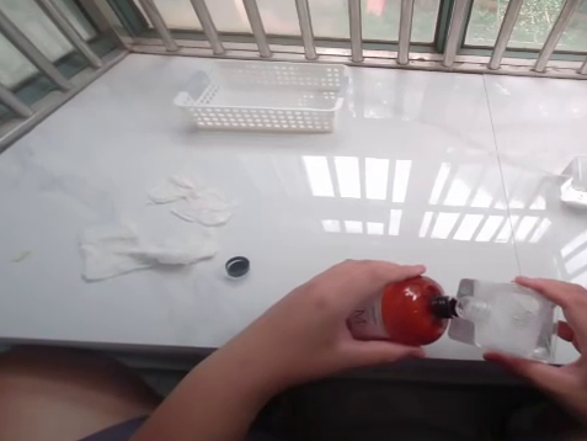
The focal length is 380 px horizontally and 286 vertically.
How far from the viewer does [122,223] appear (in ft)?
1.97

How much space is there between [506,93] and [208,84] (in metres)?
0.59

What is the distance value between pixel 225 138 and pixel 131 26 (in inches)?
18.10

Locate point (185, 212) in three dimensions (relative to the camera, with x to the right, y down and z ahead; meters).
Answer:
(-0.138, -0.021, 0.597)

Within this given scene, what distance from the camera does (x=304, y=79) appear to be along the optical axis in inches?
26.48

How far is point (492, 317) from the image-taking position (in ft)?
1.05

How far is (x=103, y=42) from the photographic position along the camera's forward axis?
2.798 feet

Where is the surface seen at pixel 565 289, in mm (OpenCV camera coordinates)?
(226, 82, 300)

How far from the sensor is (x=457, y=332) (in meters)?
0.36

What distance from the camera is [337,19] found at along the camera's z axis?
351.1 centimetres

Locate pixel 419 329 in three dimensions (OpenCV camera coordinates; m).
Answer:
(0.110, 0.121, 0.349)

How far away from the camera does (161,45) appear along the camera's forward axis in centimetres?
84.3

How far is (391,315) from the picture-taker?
351 millimetres

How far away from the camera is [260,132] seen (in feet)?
2.19
